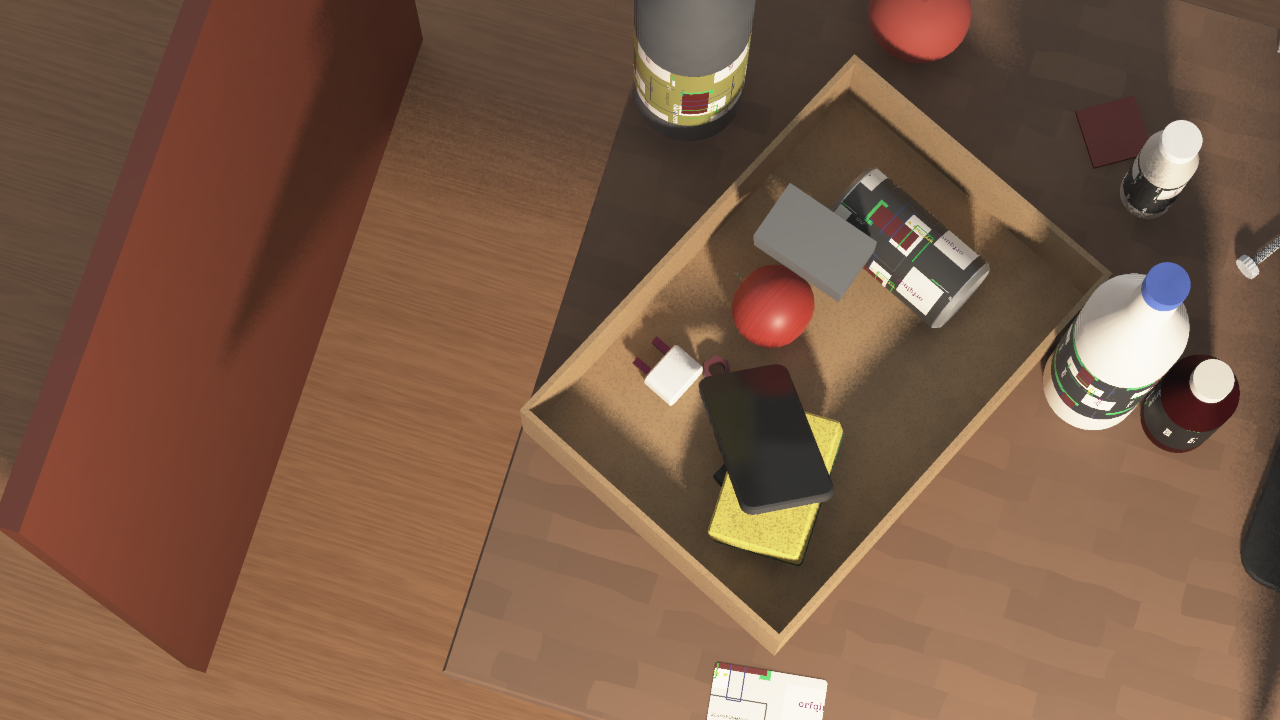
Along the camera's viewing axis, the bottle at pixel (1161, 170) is 2.01 m out.
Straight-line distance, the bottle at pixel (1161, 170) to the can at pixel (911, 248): 0.20 m.
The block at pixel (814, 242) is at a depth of 1.99 m.
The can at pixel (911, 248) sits 2.04 m from the camera.
